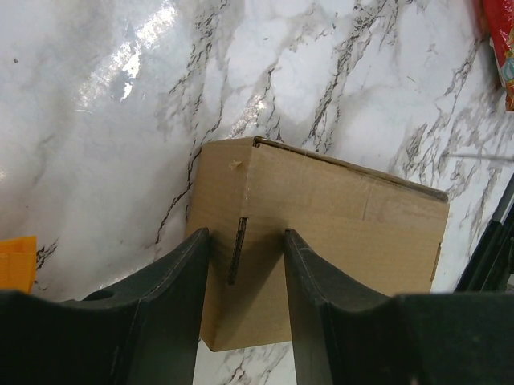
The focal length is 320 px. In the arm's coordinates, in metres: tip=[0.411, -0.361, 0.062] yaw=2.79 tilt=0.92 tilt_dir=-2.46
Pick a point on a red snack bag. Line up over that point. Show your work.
Red snack bag: at (499, 12)
Going straight down, the gripper lands at: (245, 235)
Gap right in the image ≈ 0.292 m
Gap up in the image ≈ 0.173 m
Image right, in the arm's axes = (cos(yaw), sin(yaw)) = (cos(2.79), sin(2.79)) = (-0.939, 0.344)
Image up, in the arm's axes = (-sin(yaw), cos(yaw)) = (-0.344, -0.939)
Move = gap right · image right + gap up · image up = 0.292 · (-0.939, 0.344) + 0.173 · (-0.344, -0.939) = (-0.334, -0.062) m
Goal = tip + move = (0.411, -0.361) + (-0.334, -0.062) = (0.077, -0.423) m
Length of the move = √((-0.334)² + (-0.062)²) = 0.340 m
Already lined up (within 0.02 m)? 0.340 ≥ 0.02, so no
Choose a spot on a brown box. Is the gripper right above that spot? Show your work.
Brown box: at (375, 224)
Going straight down, the gripper lands at: (245, 235)
Gap right in the image ≈ 0.077 m
Gap up in the image ≈ -0.001 m
Image right, in the arm's axes = (cos(yaw), sin(yaw)) = (cos(2.79), sin(2.79)) = (-0.939, 0.344)
Image up, in the arm's axes = (-sin(yaw), cos(yaw)) = (-0.344, -0.939)
Move = gap right · image right + gap up · image up = 0.077 · (-0.939, 0.344) + (-0.001) · (-0.344, -0.939) = (-0.072, 0.027) m
Goal = tip + move = (0.411, -0.361) + (-0.072, 0.027) = (0.339, -0.334) m
Length of the move = √((-0.072)² + 0.027²) = 0.077 m
Lined up (within 0.02 m)? 0.077 ≥ 0.02, so no
